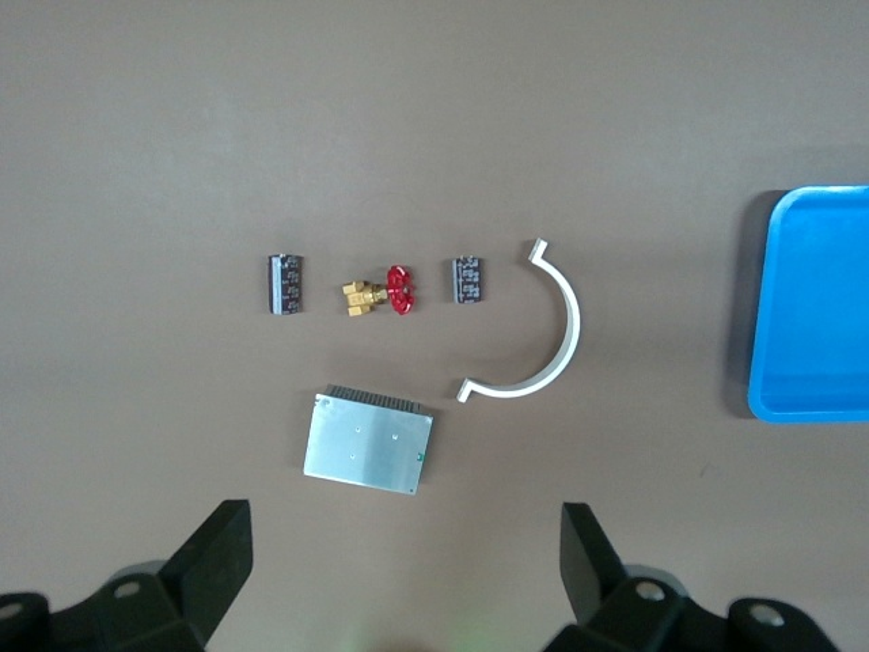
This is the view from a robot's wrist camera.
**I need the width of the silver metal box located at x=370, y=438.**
0.127 metres

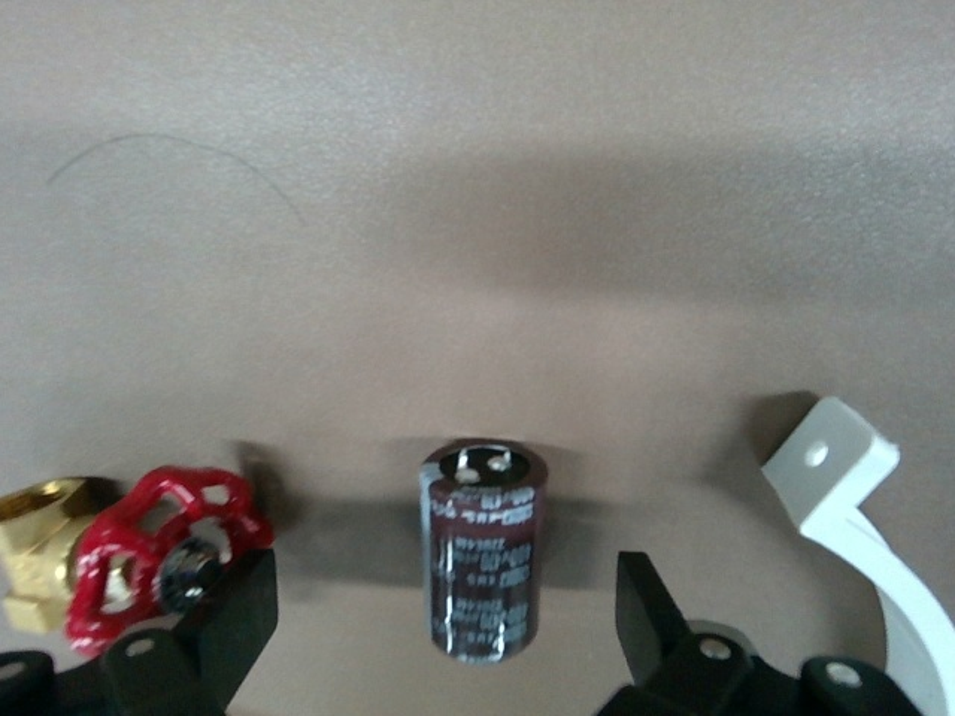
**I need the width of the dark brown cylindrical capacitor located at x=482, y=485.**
0.026 metres

